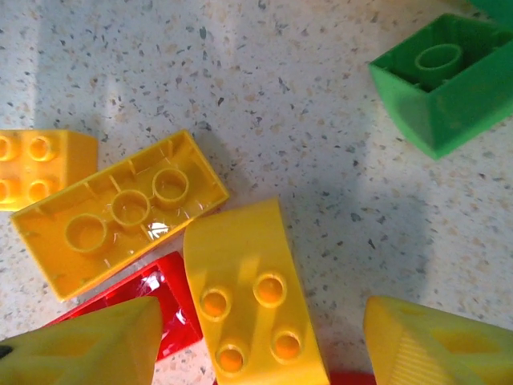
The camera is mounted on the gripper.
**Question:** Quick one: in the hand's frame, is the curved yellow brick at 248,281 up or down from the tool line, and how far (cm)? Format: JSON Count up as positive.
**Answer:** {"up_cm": 1.1}

